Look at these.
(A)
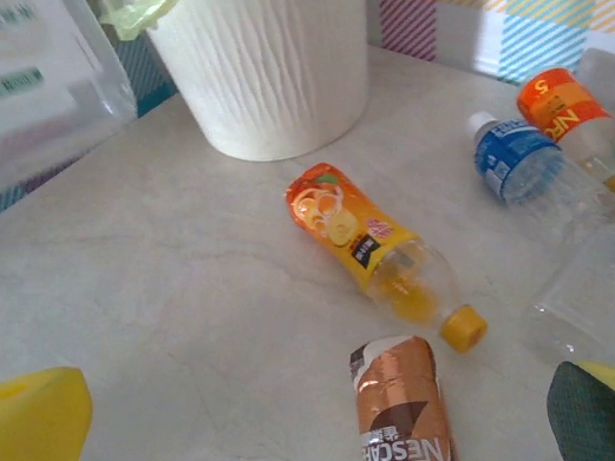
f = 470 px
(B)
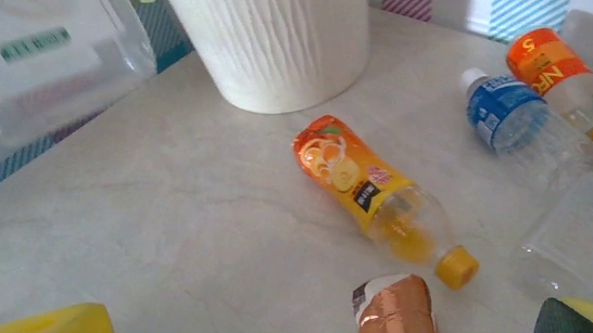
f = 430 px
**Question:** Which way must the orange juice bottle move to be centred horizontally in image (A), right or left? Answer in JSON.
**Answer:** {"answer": "left"}

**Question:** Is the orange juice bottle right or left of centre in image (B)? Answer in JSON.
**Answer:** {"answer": "right"}

